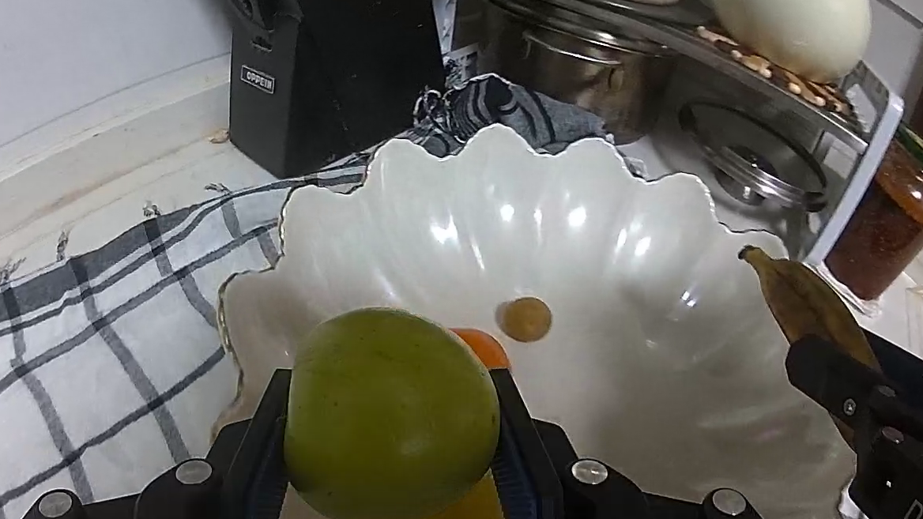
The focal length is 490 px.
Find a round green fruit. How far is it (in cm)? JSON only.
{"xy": [393, 420], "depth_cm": 8.2}
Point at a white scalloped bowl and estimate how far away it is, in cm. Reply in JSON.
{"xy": [657, 367], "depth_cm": 22.6}
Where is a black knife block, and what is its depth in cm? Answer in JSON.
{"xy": [332, 82], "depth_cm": 30.3}
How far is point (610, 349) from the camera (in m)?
0.236
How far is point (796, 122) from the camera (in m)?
0.370
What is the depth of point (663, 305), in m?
0.245
